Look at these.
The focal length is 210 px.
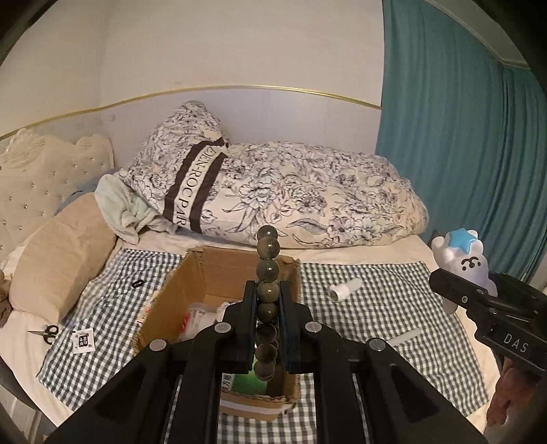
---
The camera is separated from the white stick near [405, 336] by 38 centimetres.
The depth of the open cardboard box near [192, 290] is 42 centimetres.
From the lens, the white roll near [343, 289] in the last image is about 49 centimetres away.
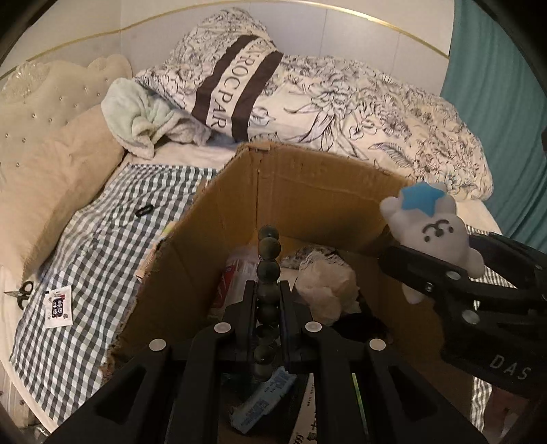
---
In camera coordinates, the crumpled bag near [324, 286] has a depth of 18 centimetres.
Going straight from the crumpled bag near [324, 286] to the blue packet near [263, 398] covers 11 centimetres.
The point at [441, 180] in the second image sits 40 centimetres from the camera.
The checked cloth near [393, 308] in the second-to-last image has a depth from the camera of 47 centimetres.
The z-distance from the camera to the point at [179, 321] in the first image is 37 centimetres.
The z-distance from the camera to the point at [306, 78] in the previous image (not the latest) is 100 centimetres.
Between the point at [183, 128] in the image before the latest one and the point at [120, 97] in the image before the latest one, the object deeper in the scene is the point at [120, 97] in the image before the latest one.
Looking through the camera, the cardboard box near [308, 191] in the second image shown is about 25 centimetres away.
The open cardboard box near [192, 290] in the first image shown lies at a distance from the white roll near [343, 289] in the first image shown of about 36 centimetres.
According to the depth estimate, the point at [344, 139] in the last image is 39 centimetres from the camera.
